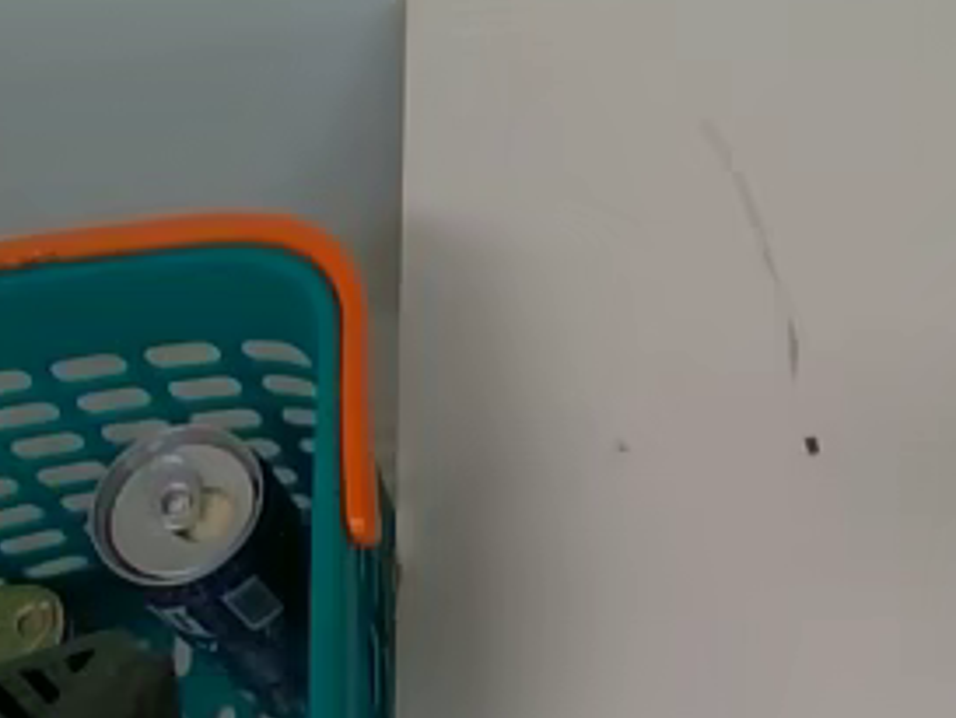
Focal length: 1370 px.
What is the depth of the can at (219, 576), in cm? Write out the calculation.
Real size ≈ 5.3 cm
Endpoints: (171, 625), (292, 503)
Apparent size = √((292 − 171)² + (625 − 503)²) = 172 px
Depth = focal length × real size ÷ apparent size = 1370 × 5.3 ÷ 172 = 42.2 cm
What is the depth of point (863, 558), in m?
0.397
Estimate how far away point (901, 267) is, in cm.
43.8
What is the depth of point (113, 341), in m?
0.448
